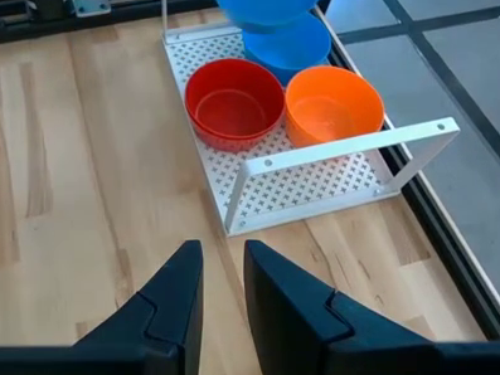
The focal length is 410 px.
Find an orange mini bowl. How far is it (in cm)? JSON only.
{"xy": [334, 102], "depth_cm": 53.4}
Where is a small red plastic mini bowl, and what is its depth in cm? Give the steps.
Position in the image: (233, 92)
Endpoints: (199, 68), (265, 134)
Size in the image = √((265 - 199)² + (134 - 68)²) = 93 px
Real size ≈ 11.5 cm
Depth = focal length · real size / size in the image = 410 · 11.5 / 93 = 50.7 cm
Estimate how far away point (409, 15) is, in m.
1.93
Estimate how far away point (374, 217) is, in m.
0.48
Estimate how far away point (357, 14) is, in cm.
190.6
